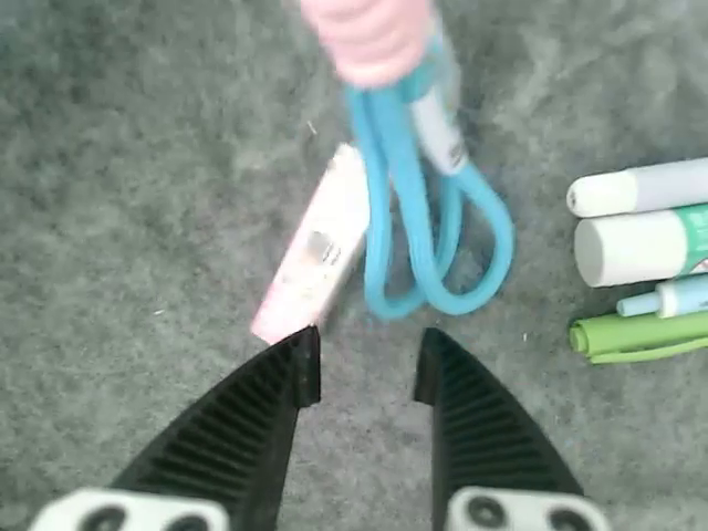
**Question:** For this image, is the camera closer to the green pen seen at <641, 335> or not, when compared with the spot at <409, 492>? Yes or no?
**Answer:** yes

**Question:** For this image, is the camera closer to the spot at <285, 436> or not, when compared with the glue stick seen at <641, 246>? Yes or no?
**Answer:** yes

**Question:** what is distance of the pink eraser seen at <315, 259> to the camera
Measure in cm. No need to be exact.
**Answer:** 14

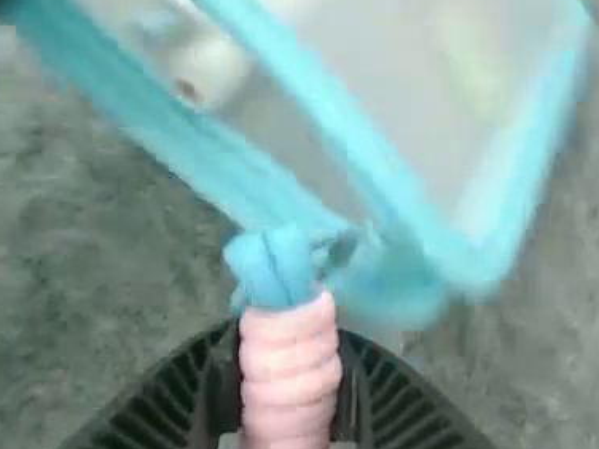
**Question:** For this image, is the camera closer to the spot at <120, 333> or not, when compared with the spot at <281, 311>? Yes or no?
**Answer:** no

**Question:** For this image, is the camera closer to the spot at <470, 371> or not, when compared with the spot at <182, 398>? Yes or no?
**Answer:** no

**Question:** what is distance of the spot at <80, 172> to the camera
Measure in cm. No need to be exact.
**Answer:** 24

